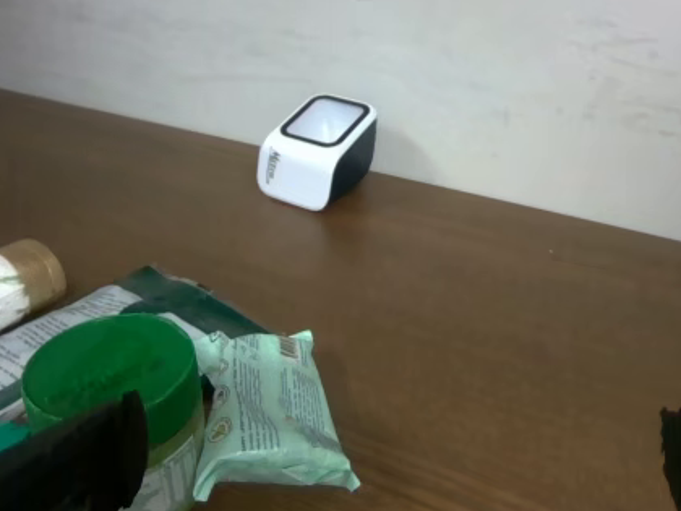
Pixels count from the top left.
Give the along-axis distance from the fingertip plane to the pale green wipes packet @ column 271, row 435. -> 0.116m
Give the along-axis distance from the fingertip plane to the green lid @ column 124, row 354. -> 0.111m
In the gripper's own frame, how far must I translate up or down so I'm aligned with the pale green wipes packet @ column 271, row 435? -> 0.117m down
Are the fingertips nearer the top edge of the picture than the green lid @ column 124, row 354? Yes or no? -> No
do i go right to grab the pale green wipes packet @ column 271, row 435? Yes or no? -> No
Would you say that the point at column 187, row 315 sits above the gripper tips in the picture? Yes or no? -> Yes
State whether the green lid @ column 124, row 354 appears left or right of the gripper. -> Left
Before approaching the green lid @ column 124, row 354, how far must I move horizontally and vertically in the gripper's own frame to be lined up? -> 0.116m left, 0.067m down
